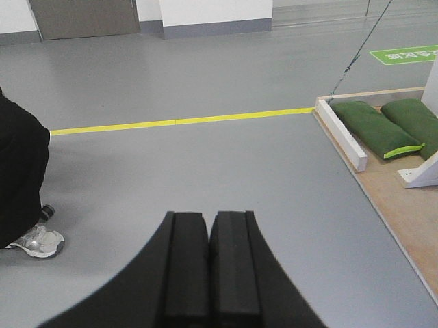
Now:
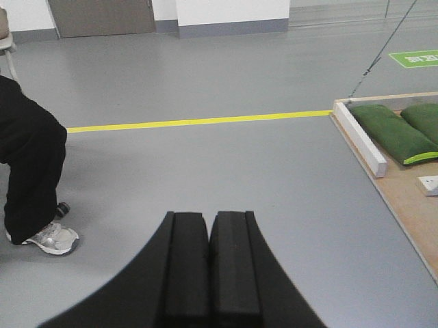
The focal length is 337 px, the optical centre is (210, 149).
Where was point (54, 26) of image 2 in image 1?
[36, 28]
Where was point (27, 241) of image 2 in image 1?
[10, 245]
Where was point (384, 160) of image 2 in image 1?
[364, 155]
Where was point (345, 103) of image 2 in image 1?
[327, 100]
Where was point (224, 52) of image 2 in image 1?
[208, 52]
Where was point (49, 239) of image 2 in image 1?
[34, 242]
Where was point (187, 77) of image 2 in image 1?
[172, 77]
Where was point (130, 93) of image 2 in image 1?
[114, 94]
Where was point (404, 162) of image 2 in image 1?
[384, 156]
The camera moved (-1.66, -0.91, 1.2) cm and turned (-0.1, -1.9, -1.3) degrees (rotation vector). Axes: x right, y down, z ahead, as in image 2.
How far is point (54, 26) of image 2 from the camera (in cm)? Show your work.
Match in image 1: (36, 28)
Lens distortion: small
Corrected for the turn = (36, 28) rotated by (0.1, 1.9, 1.3) degrees = (53, 26)
Parallax in x = 53 − 54 = -1 px, too small to triangulate
Depth by eye ≈ 319.6 cm
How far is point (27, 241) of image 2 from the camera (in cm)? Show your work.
Match in image 1: (10, 245)
Lens distortion: small
Corrected for the turn = (10, 245) rotated by (0.1, 1.9, 1.3) degrees = (23, 238)
Parallax in x = 23 − 27 = -4 px, too small to triangulate
Depth by eye ≈ 124.5 cm
